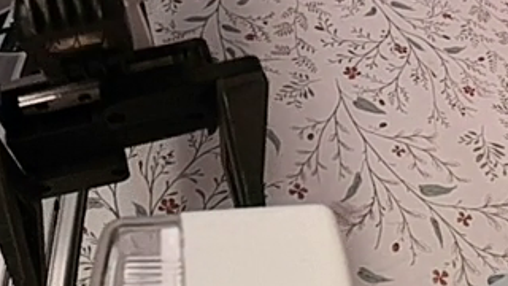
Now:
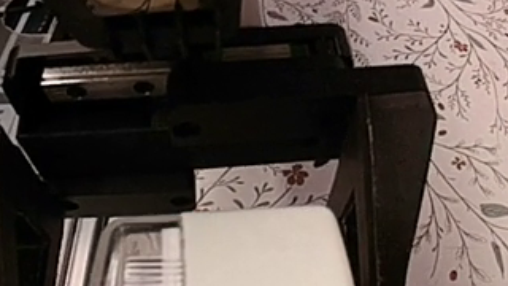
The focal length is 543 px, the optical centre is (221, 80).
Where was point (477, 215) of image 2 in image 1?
[416, 195]
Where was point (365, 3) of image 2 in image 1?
[312, 14]
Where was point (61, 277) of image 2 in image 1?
[45, 261]
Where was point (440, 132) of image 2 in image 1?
[380, 122]
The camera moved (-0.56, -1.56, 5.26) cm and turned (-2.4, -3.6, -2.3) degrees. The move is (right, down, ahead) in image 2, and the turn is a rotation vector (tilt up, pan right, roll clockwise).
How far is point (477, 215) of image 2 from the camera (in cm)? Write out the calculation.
Same point in image 1: (416, 195)
Lens distortion: too large to triangulate
Depth ≈ 36.3 cm
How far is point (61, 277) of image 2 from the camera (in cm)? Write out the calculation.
Same point in image 1: (45, 261)
Lens distortion: too large to triangulate
Depth ≈ 32.6 cm
